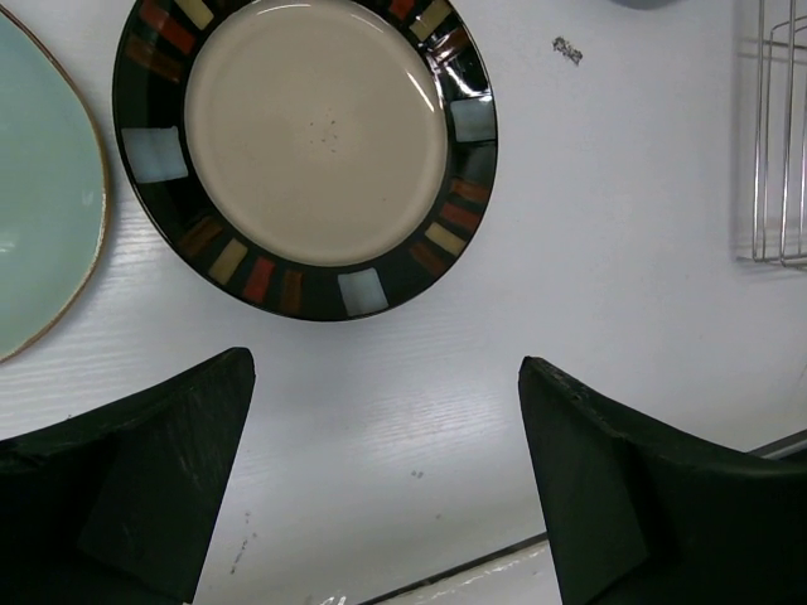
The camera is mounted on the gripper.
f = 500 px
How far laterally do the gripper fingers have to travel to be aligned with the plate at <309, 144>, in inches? Something like 2.0 inches left.
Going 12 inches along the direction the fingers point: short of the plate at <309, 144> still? no
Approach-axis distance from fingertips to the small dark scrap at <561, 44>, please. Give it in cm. I'd say 30.7 centimetres.
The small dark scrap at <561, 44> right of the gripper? yes
